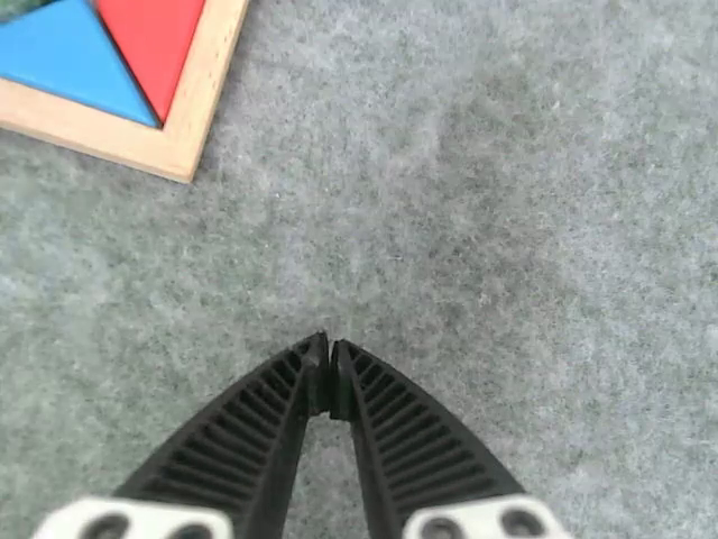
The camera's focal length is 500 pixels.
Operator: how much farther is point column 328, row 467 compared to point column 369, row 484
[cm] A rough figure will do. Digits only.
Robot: 5
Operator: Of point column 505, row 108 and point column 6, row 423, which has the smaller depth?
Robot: point column 6, row 423
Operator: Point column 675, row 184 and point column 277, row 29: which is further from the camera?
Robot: point column 675, row 184
